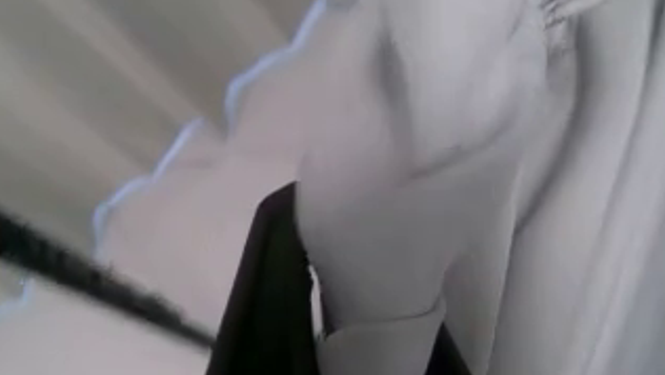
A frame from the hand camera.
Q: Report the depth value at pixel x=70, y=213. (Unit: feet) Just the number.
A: 4.7
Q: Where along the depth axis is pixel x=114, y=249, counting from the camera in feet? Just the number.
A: 4.8
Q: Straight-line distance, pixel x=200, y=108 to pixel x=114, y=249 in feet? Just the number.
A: 1.2
